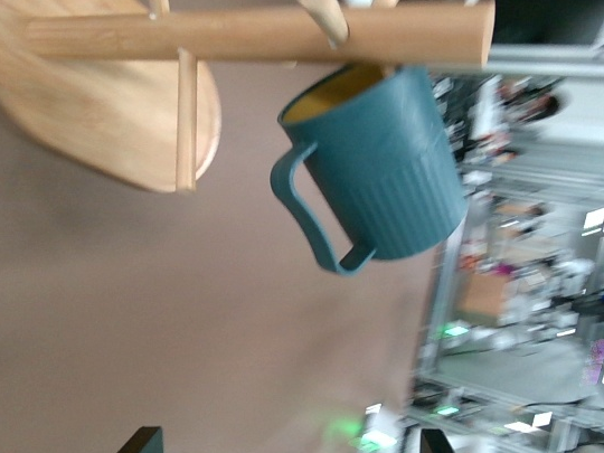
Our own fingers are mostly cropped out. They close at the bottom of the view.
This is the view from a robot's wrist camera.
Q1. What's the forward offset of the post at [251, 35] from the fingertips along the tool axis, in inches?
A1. 2.3 in.

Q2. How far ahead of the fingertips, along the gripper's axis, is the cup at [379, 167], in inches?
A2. 2.2 in.

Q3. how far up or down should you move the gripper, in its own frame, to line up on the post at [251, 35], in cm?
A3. Up by 17.2 cm.

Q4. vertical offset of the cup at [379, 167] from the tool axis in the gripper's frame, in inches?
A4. Up by 4.3 in.

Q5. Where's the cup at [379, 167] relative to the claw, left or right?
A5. Right.

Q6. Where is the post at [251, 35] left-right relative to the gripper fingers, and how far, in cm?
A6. Left by 2.3 cm.

